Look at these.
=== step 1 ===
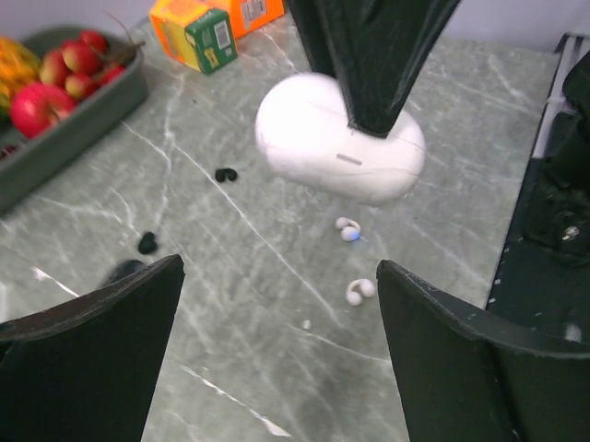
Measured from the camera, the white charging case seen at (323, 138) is 12 cm away.
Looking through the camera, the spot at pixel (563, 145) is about 36 cm away.
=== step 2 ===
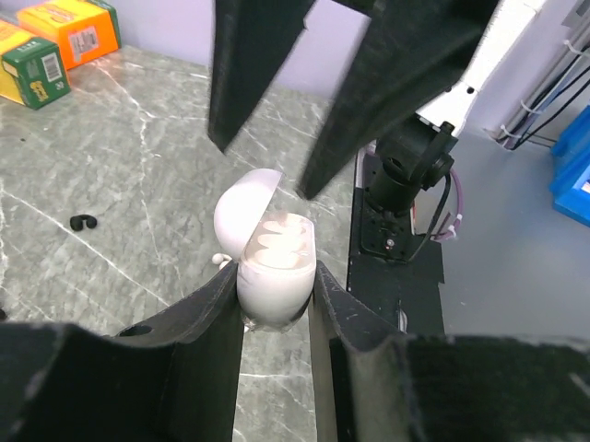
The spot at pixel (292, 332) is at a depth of 37 cm.
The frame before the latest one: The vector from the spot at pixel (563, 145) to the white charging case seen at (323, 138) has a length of 35 cm.
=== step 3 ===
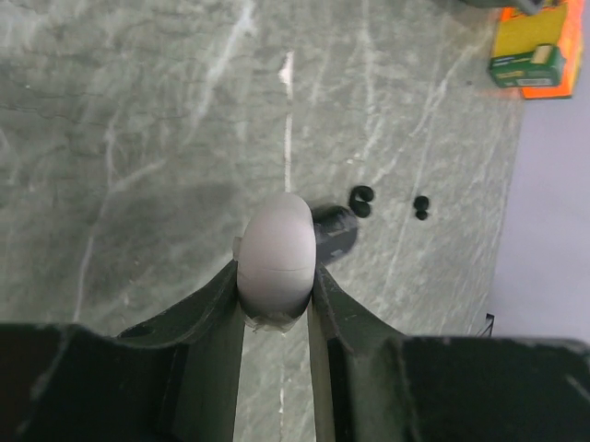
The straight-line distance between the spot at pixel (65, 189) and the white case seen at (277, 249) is 10 cm.
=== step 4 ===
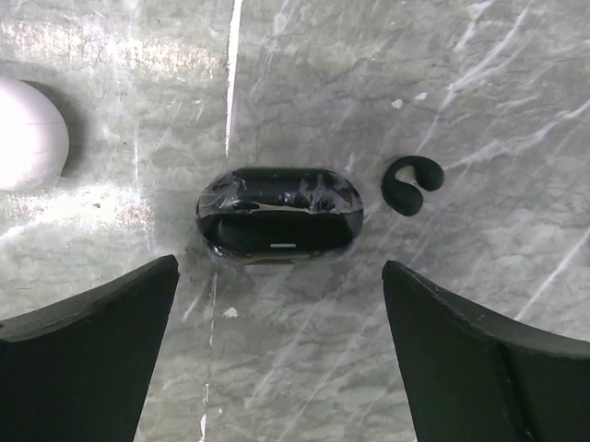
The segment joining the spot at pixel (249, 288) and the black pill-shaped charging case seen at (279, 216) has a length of 5 cm.
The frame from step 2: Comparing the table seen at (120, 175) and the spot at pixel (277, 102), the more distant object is the spot at pixel (277, 102).
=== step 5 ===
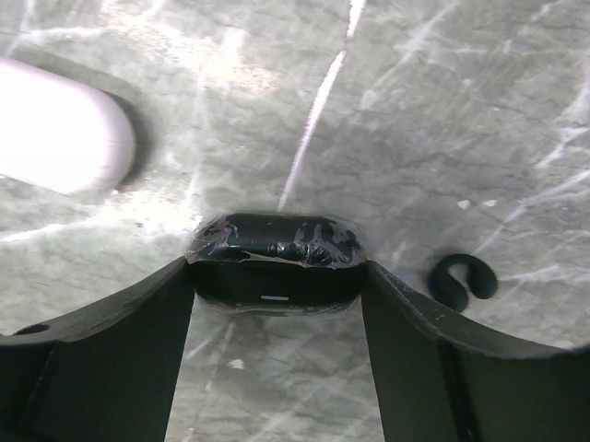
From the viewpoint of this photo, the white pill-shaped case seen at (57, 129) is 12 cm away.
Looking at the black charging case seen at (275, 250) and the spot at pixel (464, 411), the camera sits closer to the spot at pixel (464, 411).
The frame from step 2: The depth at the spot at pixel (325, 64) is 67 cm.
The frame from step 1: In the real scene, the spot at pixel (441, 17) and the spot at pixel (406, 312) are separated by 9 cm, point to point.
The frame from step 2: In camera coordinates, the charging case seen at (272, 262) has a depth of 11 cm.
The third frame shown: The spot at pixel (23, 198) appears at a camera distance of 13 cm.
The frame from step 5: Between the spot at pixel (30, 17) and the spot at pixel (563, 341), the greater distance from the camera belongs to the spot at pixel (563, 341).
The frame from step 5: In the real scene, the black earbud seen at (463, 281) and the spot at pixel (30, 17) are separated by 19 cm, point to point.
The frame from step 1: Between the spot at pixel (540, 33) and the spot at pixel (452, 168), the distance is 32 cm.
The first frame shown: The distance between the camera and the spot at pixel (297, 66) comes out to 56 cm.
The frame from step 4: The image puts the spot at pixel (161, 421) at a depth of 19 cm.
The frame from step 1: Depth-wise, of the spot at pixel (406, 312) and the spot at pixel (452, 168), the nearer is the spot at pixel (406, 312).
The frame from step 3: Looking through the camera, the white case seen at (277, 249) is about 10 cm away.
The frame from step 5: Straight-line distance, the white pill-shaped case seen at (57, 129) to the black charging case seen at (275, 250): 8 cm.
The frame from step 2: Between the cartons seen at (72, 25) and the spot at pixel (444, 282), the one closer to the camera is the spot at pixel (444, 282).
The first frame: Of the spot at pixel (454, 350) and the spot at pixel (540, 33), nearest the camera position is the spot at pixel (454, 350).
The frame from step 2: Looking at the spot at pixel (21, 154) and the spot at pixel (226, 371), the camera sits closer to the spot at pixel (226, 371).
